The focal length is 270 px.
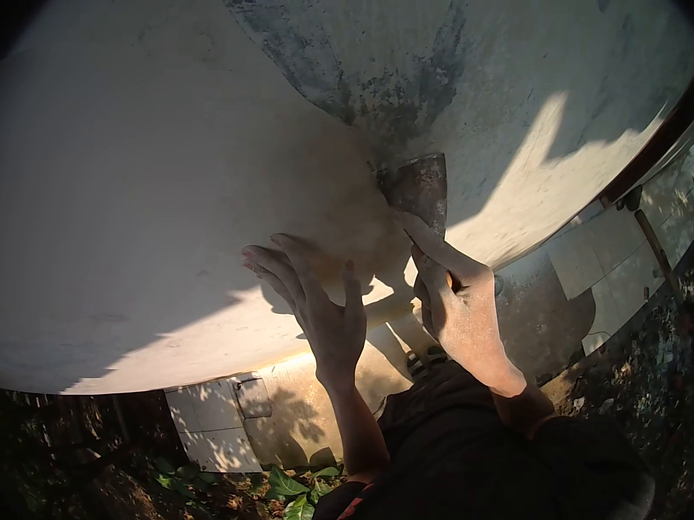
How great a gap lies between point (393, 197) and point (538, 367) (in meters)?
1.643

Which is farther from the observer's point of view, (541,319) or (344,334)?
(541,319)

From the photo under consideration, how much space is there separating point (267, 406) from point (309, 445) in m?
0.406

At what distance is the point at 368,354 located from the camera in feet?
4.959

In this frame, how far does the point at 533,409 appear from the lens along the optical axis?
25.6 centimetres

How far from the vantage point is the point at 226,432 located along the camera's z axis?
5.277ft

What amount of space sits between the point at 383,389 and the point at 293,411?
2.114 feet

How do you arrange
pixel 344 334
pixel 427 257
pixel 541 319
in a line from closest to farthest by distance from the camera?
pixel 427 257 → pixel 344 334 → pixel 541 319

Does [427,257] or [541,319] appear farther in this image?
[541,319]

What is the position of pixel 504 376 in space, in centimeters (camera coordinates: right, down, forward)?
(14.4, 10.8, 19.8)

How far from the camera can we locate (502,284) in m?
1.350

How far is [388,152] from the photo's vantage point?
17.4cm

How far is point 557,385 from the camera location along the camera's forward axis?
1415mm

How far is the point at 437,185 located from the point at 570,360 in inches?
66.98

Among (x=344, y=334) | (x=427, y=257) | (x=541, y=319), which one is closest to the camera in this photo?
(x=427, y=257)

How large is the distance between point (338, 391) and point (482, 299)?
19.2 cm

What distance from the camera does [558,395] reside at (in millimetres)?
1390

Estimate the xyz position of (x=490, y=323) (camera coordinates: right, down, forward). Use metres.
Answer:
(0.113, 0.050, 0.185)

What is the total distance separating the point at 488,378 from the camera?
19.5 centimetres

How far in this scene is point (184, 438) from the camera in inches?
67.77

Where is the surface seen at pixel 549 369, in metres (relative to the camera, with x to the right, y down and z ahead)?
(1.204, 0.654, 1.149)

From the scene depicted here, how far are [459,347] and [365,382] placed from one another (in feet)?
4.771
